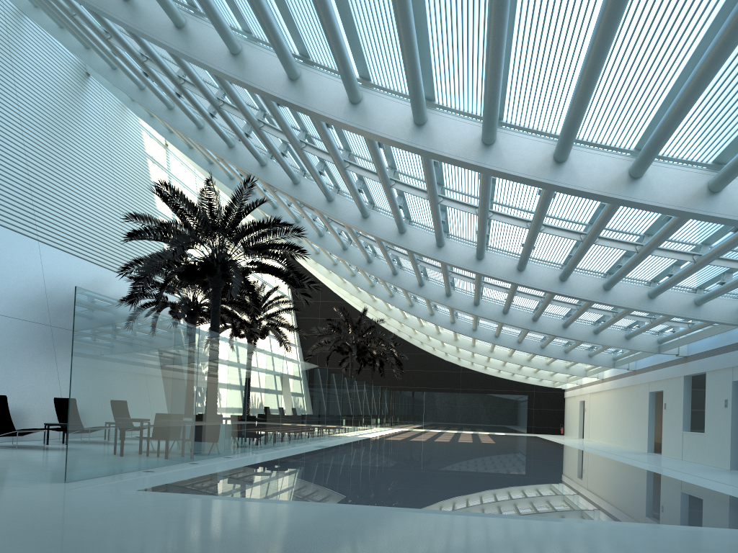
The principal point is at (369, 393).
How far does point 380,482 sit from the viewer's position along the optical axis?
10425 millimetres

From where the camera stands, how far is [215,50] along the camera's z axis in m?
8.91

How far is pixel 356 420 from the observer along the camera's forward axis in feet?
98.4

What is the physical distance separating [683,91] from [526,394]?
129ft

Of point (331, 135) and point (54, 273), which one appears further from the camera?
point (54, 273)

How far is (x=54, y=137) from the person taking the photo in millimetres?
20023

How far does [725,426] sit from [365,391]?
18.7 meters

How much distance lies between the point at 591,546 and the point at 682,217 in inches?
191

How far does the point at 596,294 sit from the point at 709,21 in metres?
25.8

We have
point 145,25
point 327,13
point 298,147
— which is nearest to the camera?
point 327,13

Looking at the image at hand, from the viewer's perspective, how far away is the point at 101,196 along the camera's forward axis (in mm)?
22220

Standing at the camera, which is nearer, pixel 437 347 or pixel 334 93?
pixel 334 93

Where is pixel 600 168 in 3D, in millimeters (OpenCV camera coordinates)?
(2959, -2878, 8023)

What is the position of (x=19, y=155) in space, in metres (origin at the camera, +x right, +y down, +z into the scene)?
(-10.07, -6.86, 18.13)

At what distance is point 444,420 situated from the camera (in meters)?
43.7

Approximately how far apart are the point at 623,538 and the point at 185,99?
14479mm

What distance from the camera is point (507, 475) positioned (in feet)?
40.9

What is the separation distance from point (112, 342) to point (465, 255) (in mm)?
8210

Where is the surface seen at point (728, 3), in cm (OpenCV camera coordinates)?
(297, -322, 520)

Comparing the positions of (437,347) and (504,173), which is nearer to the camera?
(504,173)

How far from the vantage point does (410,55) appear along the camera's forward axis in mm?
6787

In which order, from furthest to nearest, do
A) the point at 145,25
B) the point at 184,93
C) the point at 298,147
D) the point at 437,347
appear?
the point at 437,347 > the point at 184,93 > the point at 298,147 > the point at 145,25

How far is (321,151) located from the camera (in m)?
12.0
